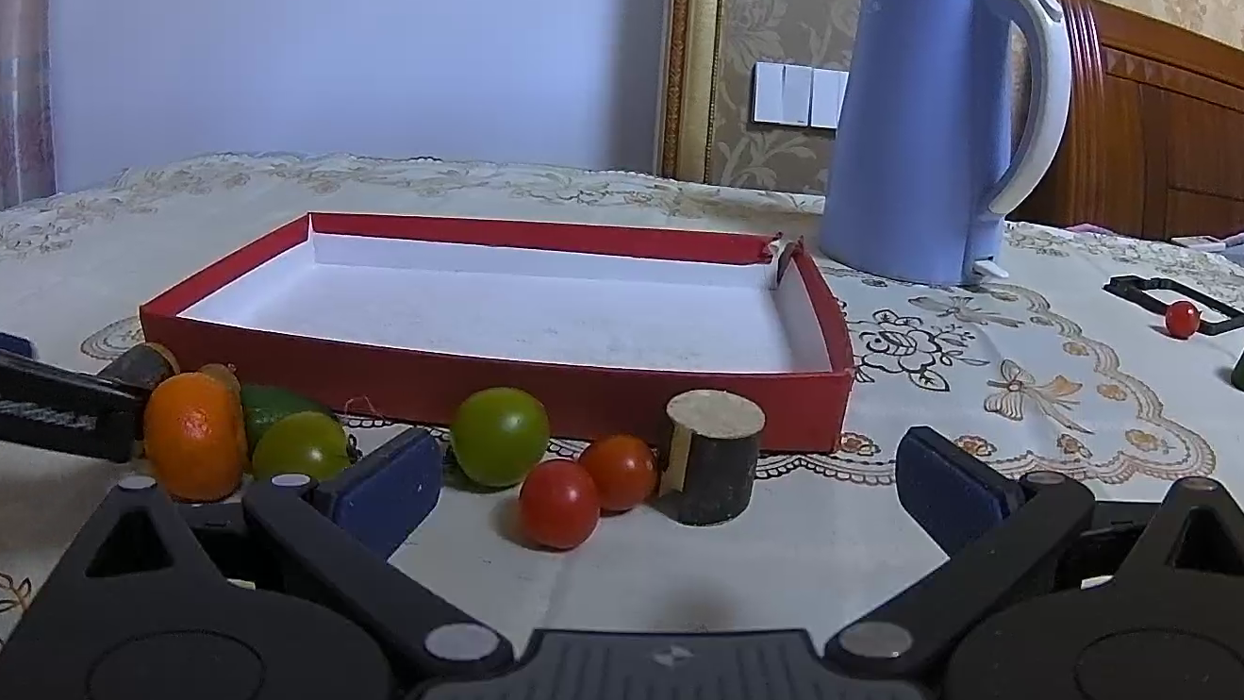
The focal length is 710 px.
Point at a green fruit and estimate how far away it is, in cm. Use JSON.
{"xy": [502, 435], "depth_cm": 22.8}
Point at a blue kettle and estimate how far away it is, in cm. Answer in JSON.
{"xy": [921, 192], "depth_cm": 49.1}
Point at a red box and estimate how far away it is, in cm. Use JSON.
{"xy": [387, 315], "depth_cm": 36.8}
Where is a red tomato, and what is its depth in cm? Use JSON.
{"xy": [560, 499], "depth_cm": 20.4}
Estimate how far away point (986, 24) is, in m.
0.458
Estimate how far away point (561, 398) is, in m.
0.260
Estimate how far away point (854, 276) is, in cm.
51.2
